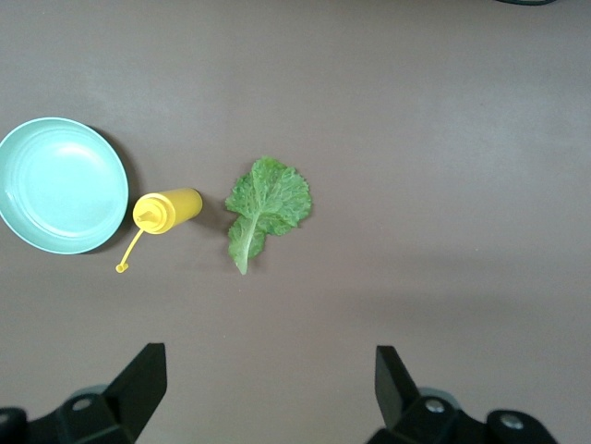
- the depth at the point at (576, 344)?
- About 23.1 in
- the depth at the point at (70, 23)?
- About 19.8 in
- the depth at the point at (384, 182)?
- About 21.4 in
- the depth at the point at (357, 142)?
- About 21.0 in
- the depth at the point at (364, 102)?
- About 20.6 in
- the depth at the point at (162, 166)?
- About 21.2 in
